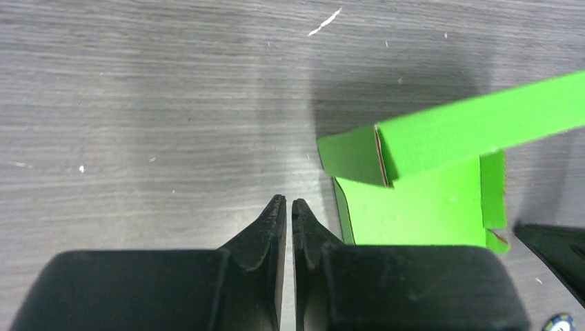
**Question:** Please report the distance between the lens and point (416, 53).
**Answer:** 190 millimeters

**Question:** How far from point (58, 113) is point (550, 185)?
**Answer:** 350 millimeters

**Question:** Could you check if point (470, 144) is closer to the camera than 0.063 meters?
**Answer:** no

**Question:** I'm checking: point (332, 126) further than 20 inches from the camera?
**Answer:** no

